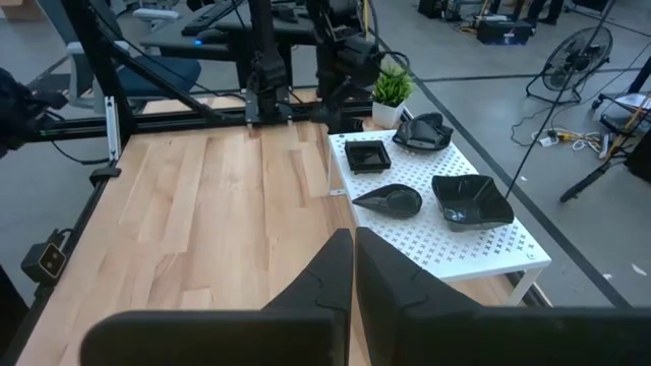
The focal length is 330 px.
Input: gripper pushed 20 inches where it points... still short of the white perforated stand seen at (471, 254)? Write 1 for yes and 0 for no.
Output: 0
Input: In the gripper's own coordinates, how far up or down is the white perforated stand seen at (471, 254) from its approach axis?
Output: 6.6 inches down.
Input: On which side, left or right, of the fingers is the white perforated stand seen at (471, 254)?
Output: Right.
